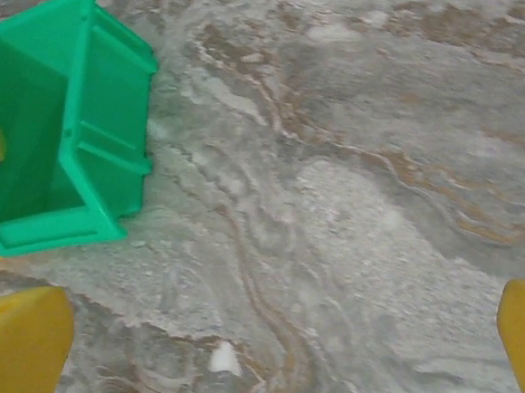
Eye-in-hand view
If the hand keeps moving straight where it points, how far until the fingertips are level with the green bin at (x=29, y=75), in mm?
282
The gripper needs to line up with the green bin; what side-to-side move does that take, in mm? Positive means right.
-210
